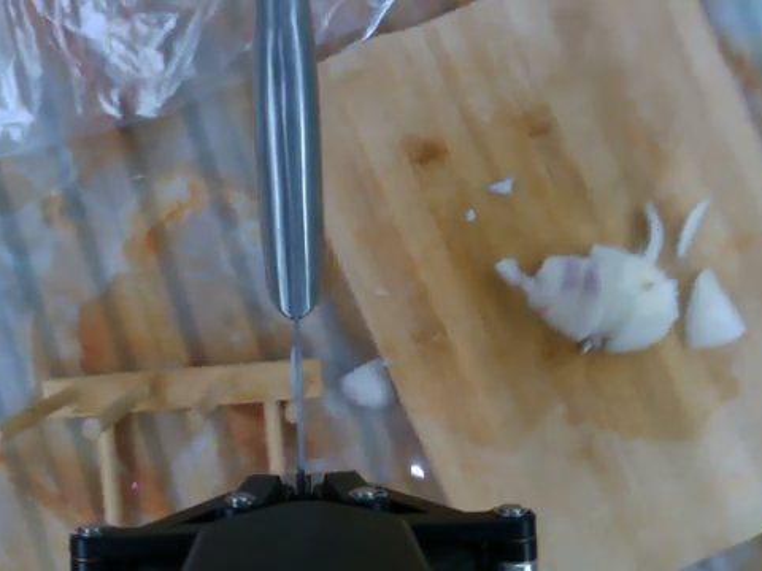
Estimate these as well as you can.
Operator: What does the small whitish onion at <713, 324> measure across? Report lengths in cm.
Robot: 2.8 centimeters
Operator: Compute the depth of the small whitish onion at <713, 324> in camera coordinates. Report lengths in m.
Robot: 0.388 meters
